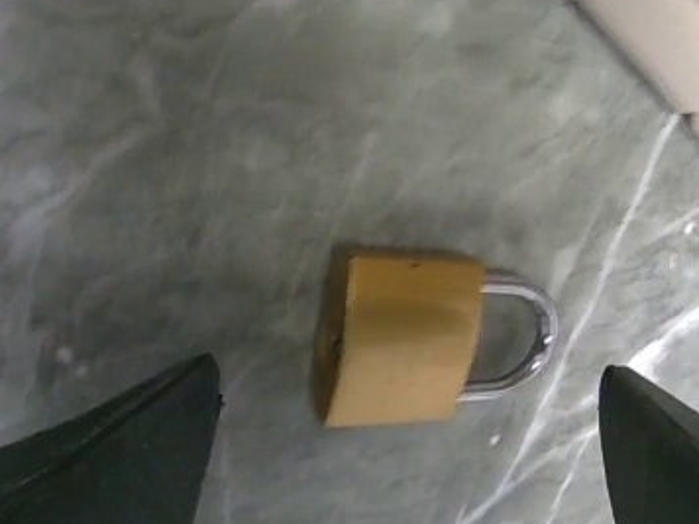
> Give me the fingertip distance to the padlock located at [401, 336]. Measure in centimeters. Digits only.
1.0
